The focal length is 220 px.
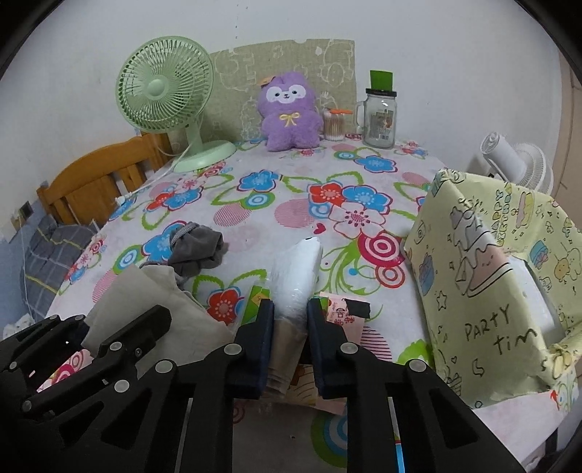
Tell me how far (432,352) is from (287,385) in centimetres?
11.9

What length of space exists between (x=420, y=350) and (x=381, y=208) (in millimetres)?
188

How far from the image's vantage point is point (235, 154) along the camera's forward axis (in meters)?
0.49

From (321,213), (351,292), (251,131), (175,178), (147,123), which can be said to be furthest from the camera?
(251,131)

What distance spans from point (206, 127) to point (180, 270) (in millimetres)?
530

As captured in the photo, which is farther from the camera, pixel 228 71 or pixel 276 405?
pixel 228 71

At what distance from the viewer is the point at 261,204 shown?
304mm

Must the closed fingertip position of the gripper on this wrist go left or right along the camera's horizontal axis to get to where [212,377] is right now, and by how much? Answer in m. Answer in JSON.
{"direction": "left", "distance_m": 0.026}

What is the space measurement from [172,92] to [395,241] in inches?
17.52

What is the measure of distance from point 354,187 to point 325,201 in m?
0.06

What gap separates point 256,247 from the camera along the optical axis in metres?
0.24

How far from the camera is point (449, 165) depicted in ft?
1.90

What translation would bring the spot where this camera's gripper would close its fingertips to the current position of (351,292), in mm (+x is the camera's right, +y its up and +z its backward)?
(53, 0, -57)

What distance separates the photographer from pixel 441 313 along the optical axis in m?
0.12

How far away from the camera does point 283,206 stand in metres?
0.29

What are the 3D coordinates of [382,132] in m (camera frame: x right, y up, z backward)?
(0.207, 0.258, -0.419)

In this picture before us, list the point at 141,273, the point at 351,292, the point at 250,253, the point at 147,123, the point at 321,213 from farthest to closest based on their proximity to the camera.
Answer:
1. the point at 147,123
2. the point at 321,213
3. the point at 250,253
4. the point at 351,292
5. the point at 141,273

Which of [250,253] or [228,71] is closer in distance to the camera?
[250,253]

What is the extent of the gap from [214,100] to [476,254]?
25.93 inches

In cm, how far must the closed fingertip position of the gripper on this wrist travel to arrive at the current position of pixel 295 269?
2.5

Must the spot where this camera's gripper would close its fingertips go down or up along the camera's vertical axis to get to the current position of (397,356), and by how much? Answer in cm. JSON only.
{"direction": "down", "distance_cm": 4.2}

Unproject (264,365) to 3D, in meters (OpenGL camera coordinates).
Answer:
(-0.009, -0.043, -0.075)

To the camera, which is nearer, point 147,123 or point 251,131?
point 147,123

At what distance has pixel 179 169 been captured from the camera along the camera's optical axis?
0.46 meters

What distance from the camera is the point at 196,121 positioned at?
43.5cm

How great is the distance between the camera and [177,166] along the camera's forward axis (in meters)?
0.46

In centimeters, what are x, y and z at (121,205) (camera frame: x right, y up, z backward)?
(-36.8, 9.7, -38.4)
